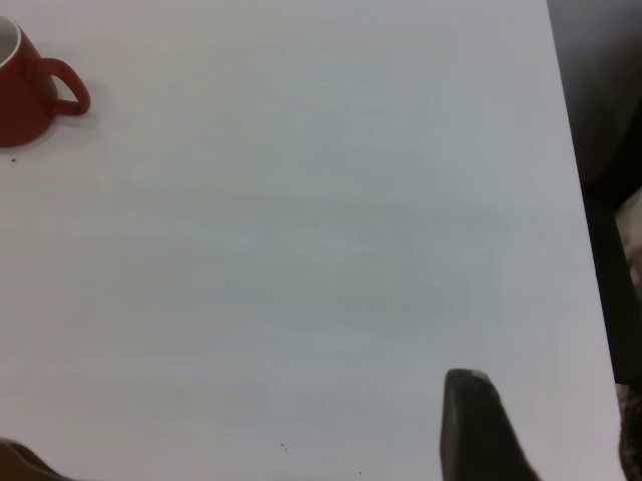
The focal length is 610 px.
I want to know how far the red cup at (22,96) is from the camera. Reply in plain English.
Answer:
Maybe 0.519 metres.
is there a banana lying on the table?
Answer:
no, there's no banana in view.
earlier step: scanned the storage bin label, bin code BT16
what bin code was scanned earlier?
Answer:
bin code BT16
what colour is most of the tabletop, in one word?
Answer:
white
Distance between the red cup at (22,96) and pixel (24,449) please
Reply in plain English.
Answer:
My estimate is 0.286 metres.
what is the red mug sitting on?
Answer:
the red mug is on the tabletop.
